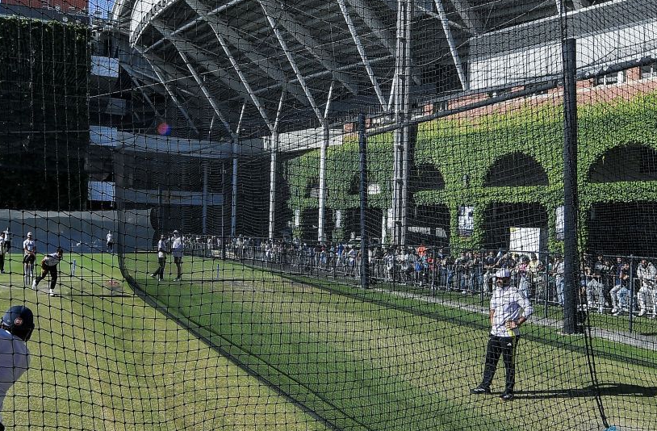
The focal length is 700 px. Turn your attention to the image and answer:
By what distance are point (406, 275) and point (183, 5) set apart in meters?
6.83

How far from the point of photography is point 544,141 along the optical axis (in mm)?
9614

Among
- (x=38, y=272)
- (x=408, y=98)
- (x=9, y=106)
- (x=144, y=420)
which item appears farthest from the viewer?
(x=38, y=272)

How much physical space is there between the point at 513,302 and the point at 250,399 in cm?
311

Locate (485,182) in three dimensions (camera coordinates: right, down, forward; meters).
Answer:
(2.63, -0.57, 11.84)

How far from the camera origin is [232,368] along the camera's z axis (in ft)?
30.2

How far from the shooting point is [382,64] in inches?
803

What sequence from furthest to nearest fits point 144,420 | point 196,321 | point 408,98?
point 196,321 → point 408,98 → point 144,420

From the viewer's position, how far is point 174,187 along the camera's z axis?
14.8 m

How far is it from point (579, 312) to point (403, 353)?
9.58ft

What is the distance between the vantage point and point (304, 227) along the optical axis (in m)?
27.4

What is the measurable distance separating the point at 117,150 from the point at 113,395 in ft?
9.28

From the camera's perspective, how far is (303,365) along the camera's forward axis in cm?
960

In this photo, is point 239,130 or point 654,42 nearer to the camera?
point 654,42

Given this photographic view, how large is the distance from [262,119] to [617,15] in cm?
615

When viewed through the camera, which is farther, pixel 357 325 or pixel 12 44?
pixel 357 325

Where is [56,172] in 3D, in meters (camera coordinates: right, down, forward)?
(-2.46, -0.39, 6.22)

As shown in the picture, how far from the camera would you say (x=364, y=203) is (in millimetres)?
13977

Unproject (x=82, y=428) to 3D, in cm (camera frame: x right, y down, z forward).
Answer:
(-214, 185, 597)

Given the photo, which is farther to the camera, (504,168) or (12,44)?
(504,168)

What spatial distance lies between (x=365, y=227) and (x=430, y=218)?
1561 millimetres

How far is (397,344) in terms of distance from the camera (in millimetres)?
10827

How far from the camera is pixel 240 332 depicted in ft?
39.1
